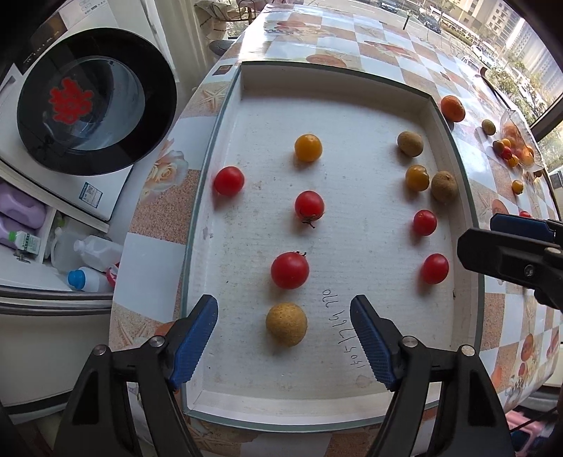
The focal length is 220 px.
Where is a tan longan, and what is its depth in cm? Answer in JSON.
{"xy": [286, 324], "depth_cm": 11.4}
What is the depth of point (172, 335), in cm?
7.5
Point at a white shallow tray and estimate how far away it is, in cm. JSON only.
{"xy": [246, 386], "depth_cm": 12.3}
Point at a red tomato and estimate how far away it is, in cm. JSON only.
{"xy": [289, 270], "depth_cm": 12.3}
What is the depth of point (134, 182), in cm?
75.2
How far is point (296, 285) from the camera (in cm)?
12.7
